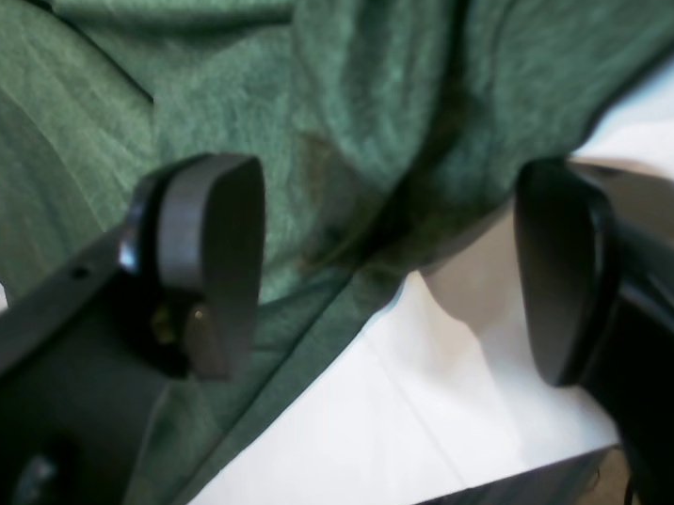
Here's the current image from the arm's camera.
* **sensor-to-point at column 290, row 448 distance:** 24 cm
* **depth reading for the point at column 345, row 394:** 20 cm
* **depth reading for the point at column 453, row 338:** 15 cm
* **the point at column 540, row 455 depth value:** 14 cm
* **the point at column 421, row 464 z distance from camera:** 18 cm
